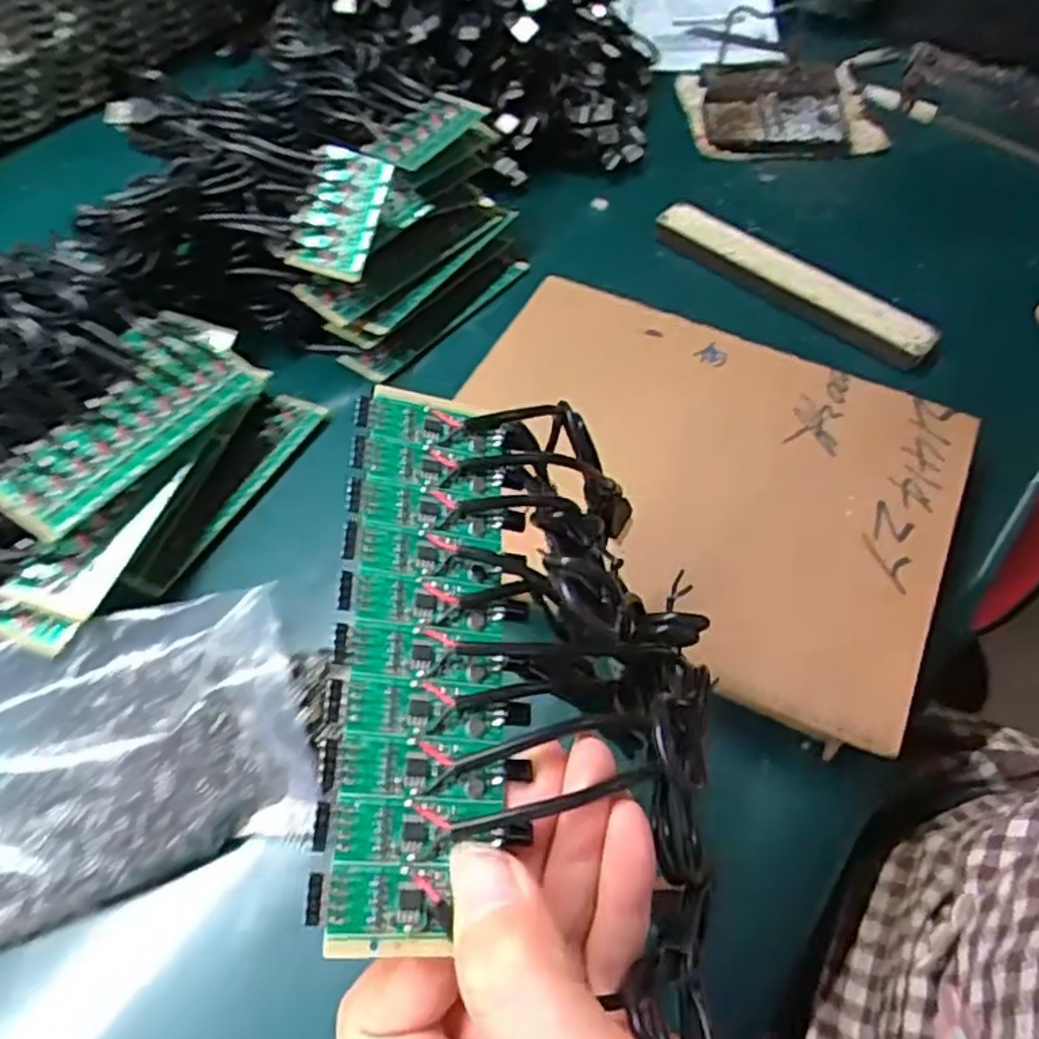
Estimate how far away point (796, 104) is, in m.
0.639
